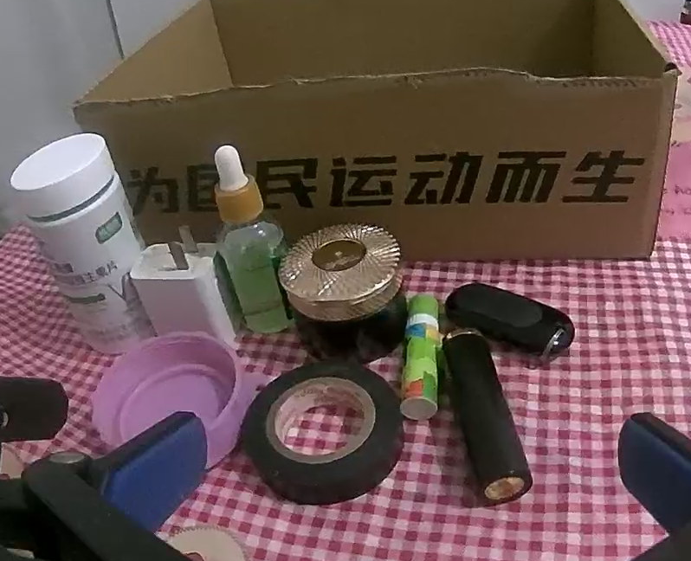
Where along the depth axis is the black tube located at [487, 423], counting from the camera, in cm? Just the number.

24.1

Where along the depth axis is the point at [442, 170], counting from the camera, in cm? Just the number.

30.8

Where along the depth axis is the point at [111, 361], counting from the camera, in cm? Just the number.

32.8

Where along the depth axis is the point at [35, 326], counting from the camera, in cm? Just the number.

35.5

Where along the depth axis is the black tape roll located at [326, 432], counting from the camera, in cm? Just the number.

27.0

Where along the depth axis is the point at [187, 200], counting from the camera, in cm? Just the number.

34.8

